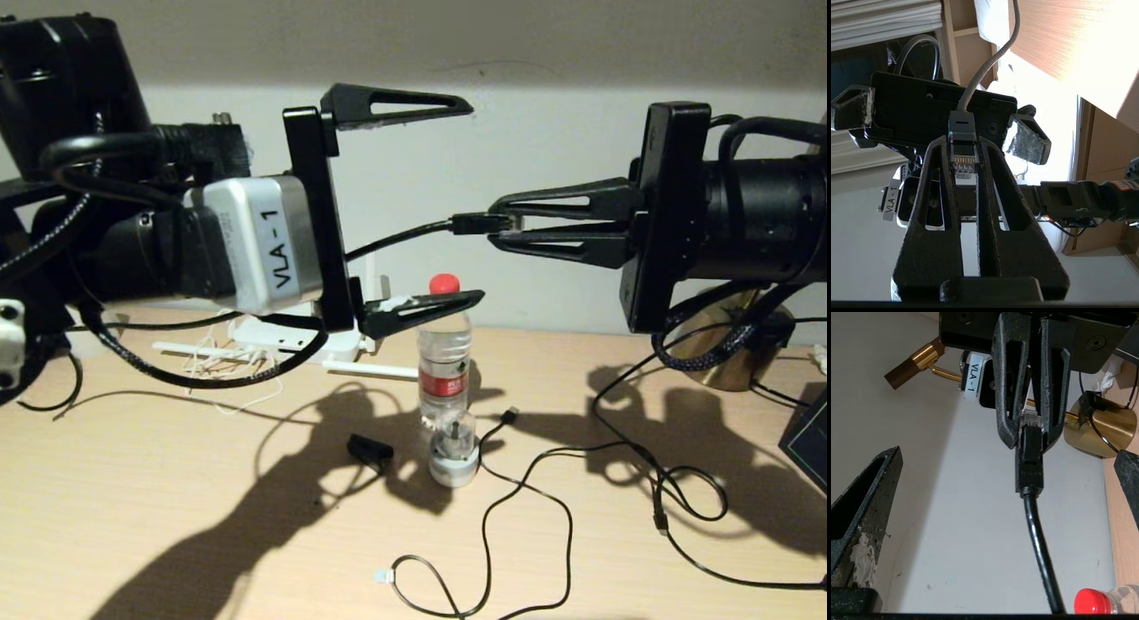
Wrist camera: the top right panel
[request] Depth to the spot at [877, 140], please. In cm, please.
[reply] 21.2 cm
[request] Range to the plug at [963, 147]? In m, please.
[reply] 0.130 m
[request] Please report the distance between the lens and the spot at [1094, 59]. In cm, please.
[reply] 63.2 cm
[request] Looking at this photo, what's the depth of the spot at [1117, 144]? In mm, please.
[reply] 1644 mm
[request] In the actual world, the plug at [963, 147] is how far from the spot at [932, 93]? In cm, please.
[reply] 9.9 cm
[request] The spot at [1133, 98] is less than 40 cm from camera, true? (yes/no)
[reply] no
